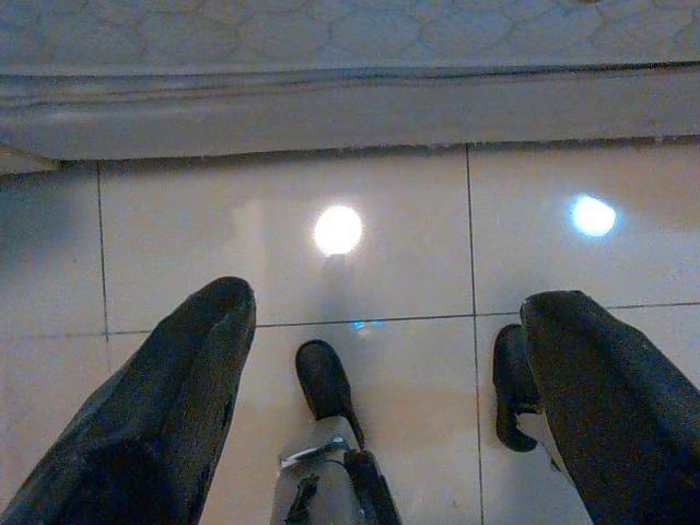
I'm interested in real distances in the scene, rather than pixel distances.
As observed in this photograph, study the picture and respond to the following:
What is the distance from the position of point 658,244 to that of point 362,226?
455mm

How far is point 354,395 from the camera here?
27.00 inches

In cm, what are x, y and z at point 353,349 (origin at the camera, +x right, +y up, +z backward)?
(-0.1, -12.8, -68.1)

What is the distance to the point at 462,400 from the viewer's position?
68.8cm

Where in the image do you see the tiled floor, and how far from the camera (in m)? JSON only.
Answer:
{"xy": [394, 251], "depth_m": 0.676}

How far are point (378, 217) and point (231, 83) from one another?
330 mm

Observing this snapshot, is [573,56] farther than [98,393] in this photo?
Yes

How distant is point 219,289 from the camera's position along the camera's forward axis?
0.316 ft

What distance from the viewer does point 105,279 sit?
671mm

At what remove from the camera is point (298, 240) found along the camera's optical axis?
67.3cm

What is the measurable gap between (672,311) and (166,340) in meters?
0.808

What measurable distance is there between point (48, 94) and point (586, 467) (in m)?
0.472

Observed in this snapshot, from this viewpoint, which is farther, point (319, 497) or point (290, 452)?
point (290, 452)

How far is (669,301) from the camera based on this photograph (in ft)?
2.266

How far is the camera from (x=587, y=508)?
0.258 ft

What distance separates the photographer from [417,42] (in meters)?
0.339

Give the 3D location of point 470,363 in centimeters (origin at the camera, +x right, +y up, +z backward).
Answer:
(17.8, -15.1, -68.7)

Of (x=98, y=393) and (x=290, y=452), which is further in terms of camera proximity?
(x=290, y=452)
